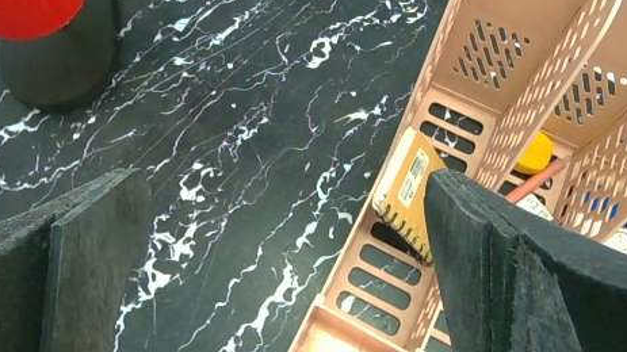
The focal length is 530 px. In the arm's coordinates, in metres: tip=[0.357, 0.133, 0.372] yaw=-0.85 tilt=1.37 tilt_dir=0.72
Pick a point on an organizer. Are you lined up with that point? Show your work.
Organizer: pixel (415, 260)
Spot straight below the gripper: (298, 331)
Error right in the image ~ 0.107 m
Error up in the image ~ 0.058 m
Image right, in the arm's axes = (cos(yaw), sin(yaw)) = (cos(-0.85), sin(-0.85)) = (0.660, -0.751)
Image up, in the arm's axes = (-sin(yaw), cos(yaw)) = (0.751, 0.660)
Move = error right * image right + error up * image up = 0.107 * (0.660, -0.751) + 0.058 * (0.751, 0.660) = (0.114, -0.042) m
Goal = tip + move = (0.357, 0.133) + (0.114, -0.042) = (0.471, 0.091) m
Length of the move = sqrt(0.114**2 + (-0.042)**2) = 0.121 m
Lined up (within 0.02 m)? 0.121 >= 0.02, so no
